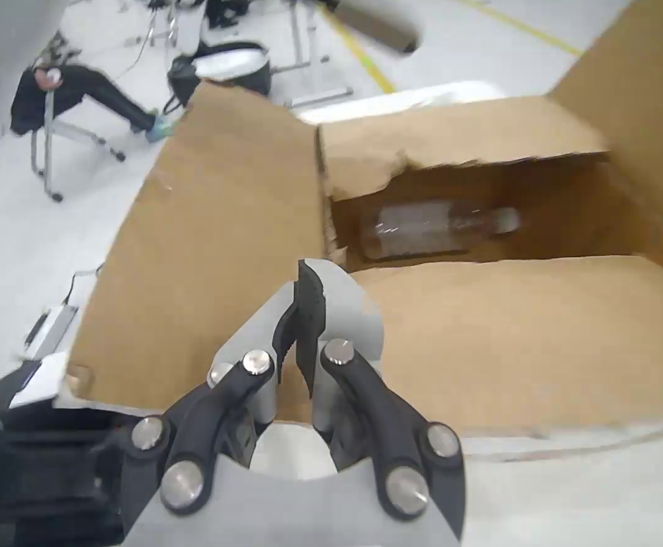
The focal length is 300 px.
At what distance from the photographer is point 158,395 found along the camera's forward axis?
12.2 centimetres

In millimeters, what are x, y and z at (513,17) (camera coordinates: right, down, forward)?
(1653, -2309, 2686)

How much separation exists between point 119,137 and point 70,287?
1405 millimetres

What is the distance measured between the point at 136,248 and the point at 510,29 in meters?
3.499

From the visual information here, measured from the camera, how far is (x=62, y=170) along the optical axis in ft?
6.225

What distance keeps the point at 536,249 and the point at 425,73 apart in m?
2.337

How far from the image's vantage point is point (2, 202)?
1.780 metres

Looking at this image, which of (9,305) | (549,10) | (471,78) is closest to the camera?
(9,305)

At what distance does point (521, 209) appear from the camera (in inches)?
12.87

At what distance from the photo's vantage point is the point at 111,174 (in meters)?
1.783

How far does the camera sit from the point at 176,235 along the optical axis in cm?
16.3

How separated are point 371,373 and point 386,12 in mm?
181

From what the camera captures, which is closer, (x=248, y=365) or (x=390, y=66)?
(x=248, y=365)

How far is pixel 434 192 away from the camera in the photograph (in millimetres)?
359

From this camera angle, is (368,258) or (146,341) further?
(368,258)

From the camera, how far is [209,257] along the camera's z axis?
165 mm

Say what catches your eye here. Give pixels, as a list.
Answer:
- clear plastic bottle (435, 231)

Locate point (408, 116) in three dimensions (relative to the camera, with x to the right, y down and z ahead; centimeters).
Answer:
(6.9, -14.4, 28.0)
